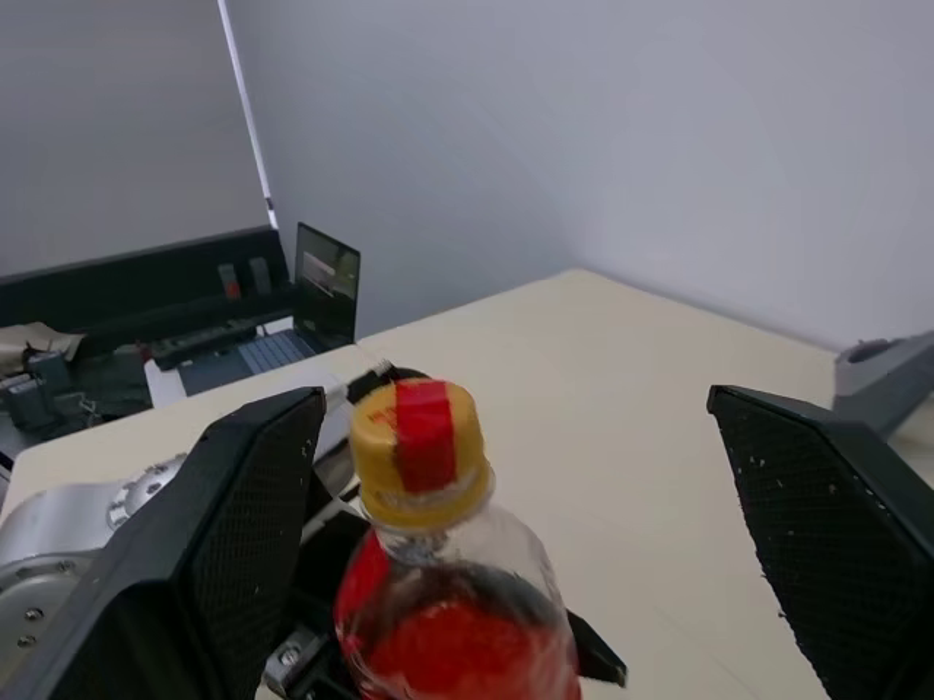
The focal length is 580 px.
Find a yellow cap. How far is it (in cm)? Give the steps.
Pixel: (416, 438)
Edge pixels: (405, 381), (435, 528)
Apparent size = √((435 - 405)² + (528 - 381)²) = 150 px
True size ≈ 2.9 cm
Distance from the camera = focal length × true size / apparent size = 580 × 2.9 / 150 = 11.2 cm
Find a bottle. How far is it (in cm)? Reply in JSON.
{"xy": [464, 560], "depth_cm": 12.3}
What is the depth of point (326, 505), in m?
0.183
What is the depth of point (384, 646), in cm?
12.4
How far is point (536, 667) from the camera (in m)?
0.128
